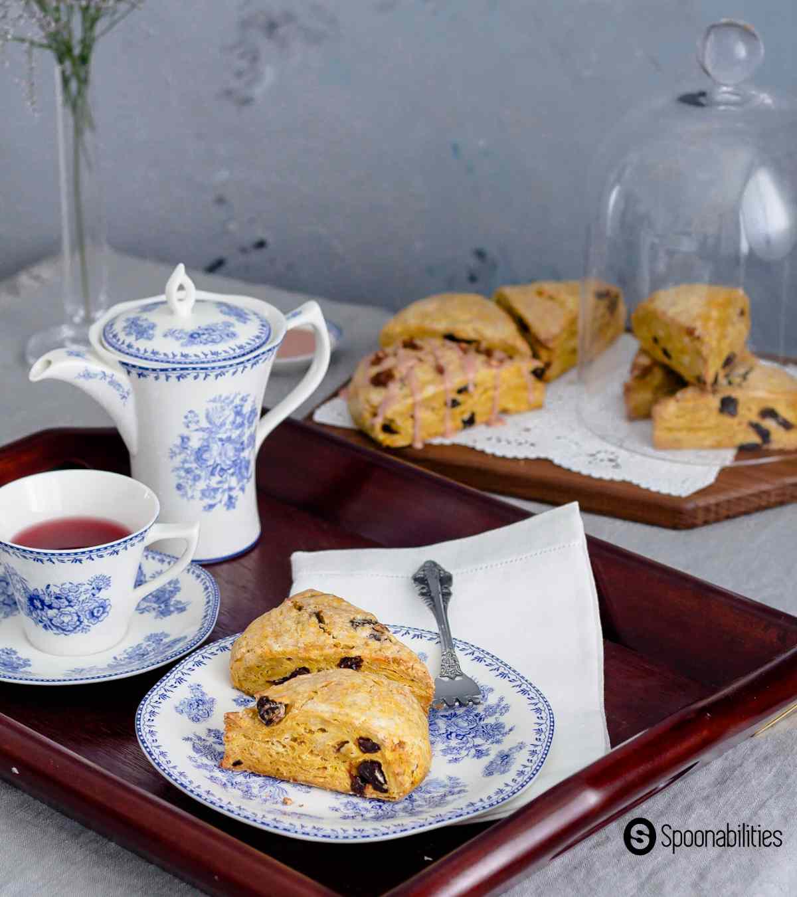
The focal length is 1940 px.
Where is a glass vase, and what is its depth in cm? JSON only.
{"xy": [76, 219], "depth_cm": 128.4}
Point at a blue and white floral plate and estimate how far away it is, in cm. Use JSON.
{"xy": [311, 812], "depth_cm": 79.7}
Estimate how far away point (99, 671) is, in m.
0.879
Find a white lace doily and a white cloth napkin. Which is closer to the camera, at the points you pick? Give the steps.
White lace doily: at (578, 441), depth ≈ 116.2 cm
White cloth napkin: at (501, 616), depth ≈ 91.7 cm
Comparison: 91.7 < 116.2
Answer: white cloth napkin
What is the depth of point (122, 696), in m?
0.880
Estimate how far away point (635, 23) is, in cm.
131.1
